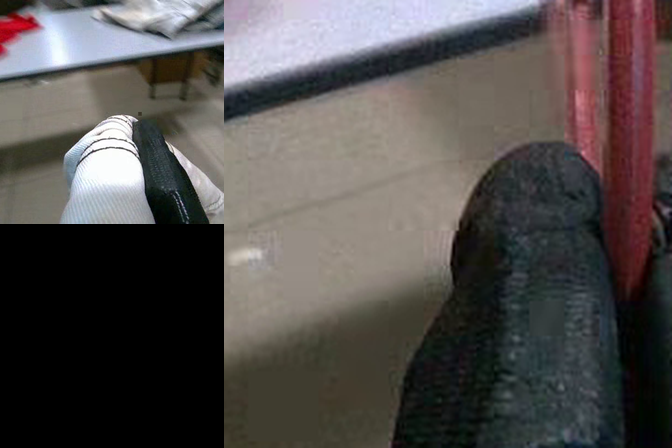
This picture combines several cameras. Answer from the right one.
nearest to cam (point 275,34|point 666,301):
point 666,301
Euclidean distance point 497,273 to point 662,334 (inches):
0.5
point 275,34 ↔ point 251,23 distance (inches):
0.6
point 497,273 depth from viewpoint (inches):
2.7
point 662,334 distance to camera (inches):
2.6
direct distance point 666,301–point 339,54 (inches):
11.6
